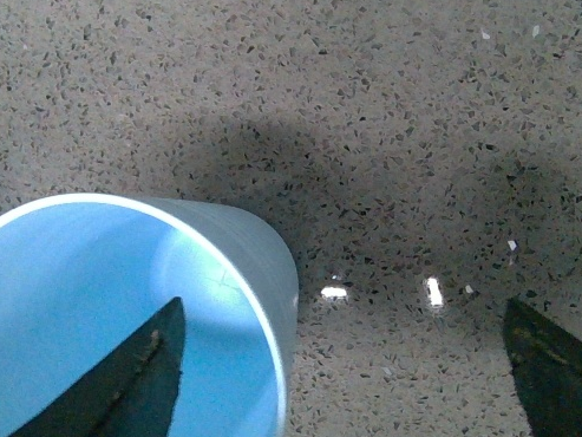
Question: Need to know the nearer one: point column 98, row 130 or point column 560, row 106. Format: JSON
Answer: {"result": "point column 560, row 106"}

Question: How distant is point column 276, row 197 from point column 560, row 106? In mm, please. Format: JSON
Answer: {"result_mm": 97}

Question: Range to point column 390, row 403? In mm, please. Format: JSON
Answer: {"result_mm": 168}

